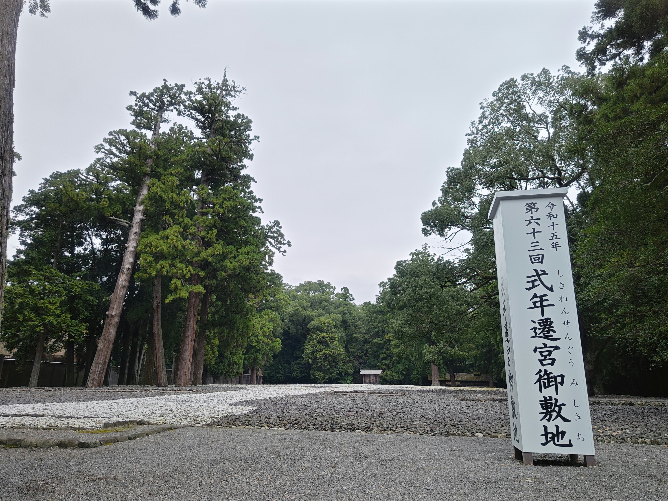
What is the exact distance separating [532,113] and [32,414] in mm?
15132

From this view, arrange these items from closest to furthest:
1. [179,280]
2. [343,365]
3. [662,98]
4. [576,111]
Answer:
[662,98] < [576,111] < [179,280] < [343,365]

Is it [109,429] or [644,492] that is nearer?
[644,492]

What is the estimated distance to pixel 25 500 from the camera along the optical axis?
206cm

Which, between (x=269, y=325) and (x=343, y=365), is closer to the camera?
(x=269, y=325)

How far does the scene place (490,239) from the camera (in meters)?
12.5

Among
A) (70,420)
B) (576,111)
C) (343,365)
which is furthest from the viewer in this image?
(343,365)

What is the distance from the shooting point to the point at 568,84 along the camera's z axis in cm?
1232

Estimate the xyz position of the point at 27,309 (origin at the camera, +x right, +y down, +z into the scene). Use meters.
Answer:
(-11.28, 2.16, 14.77)

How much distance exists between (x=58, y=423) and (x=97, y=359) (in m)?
10.6

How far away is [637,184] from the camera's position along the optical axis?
603cm

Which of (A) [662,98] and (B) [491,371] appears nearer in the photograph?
(A) [662,98]

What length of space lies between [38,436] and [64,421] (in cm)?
140

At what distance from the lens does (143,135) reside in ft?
53.2

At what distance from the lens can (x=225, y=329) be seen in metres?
17.6

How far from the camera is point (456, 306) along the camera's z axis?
12688 millimetres

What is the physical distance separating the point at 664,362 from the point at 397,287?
28.3 ft

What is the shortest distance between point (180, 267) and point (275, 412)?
9459 mm

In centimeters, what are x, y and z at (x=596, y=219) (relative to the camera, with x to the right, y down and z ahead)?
(567, -67, 867)

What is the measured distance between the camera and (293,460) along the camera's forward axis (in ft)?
10.0

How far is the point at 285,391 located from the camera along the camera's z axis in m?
12.7

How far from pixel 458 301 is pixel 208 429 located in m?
9.97

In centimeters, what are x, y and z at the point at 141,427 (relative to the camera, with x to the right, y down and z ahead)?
(-210, 192, 436)
